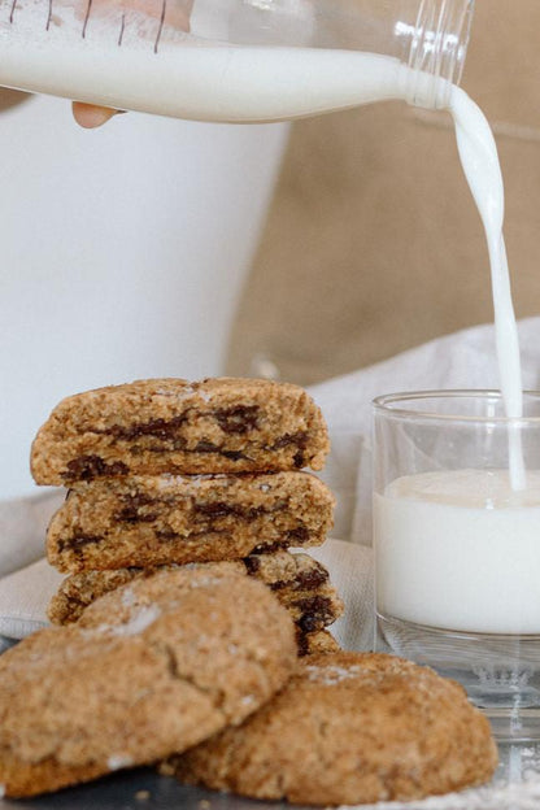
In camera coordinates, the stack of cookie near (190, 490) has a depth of 48 centimeters.
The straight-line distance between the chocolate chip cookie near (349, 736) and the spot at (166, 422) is 12 centimeters.
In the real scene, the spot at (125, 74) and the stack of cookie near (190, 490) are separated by 13 centimeters, point to point.
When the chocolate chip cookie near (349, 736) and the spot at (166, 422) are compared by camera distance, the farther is the spot at (166, 422).
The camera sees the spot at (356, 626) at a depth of 53 centimeters.
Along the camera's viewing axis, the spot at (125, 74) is 51 centimeters out.
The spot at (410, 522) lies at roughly 47 centimeters from the camera.
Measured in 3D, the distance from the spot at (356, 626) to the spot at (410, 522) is 7 centimeters.
